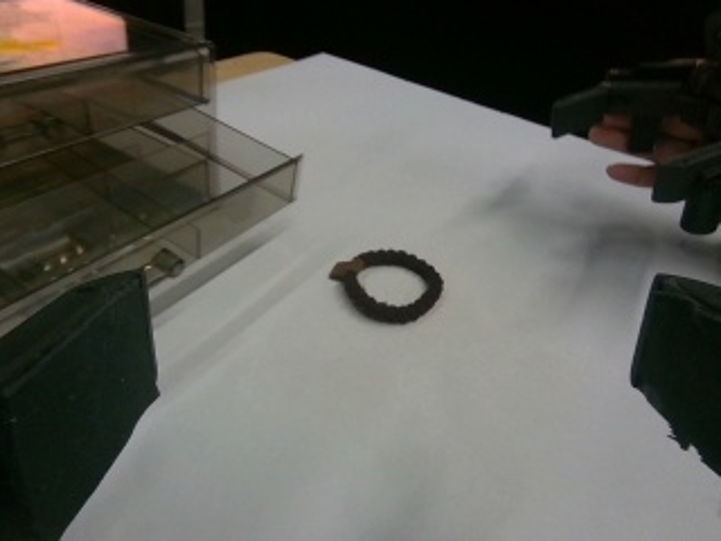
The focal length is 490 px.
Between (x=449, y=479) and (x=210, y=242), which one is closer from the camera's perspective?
(x=449, y=479)

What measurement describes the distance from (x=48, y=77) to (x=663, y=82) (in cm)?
35.3

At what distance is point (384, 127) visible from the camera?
48.0 centimetres

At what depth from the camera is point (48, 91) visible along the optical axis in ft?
0.670

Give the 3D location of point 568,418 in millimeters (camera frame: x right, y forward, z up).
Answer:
(101, 239, -72)

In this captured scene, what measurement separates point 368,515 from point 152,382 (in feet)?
0.439

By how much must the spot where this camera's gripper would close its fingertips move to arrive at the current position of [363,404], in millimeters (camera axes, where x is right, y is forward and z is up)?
(-5, 113, -55)

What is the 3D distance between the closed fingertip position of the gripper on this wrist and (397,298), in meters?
0.174

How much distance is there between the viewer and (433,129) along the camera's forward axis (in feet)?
1.625

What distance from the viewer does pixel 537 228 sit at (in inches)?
14.73

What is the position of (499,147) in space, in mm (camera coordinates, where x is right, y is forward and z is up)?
(136, 485, 121)

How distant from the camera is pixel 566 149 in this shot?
504 mm

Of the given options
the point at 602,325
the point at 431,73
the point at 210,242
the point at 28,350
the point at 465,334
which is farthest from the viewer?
the point at 431,73

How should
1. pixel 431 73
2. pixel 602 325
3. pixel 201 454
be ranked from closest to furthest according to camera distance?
1. pixel 201 454
2. pixel 602 325
3. pixel 431 73

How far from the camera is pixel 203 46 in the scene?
0.266 m

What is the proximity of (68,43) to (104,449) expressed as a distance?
238 mm

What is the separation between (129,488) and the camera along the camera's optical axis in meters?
0.180

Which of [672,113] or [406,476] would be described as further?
[672,113]

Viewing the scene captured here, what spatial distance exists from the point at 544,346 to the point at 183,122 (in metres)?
0.240

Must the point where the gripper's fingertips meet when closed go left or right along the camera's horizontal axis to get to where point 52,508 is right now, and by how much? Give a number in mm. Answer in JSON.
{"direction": "left", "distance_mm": 46}

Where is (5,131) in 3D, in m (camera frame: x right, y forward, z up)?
(-0.146, 0.196, 0.057)

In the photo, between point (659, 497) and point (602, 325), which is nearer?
point (659, 497)

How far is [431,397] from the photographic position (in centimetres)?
23.6

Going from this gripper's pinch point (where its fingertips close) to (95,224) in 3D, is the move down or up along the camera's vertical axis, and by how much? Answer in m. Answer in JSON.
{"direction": "up", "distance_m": 0.031}

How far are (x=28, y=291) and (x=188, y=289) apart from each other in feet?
0.333

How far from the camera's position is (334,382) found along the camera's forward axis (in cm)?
23.4
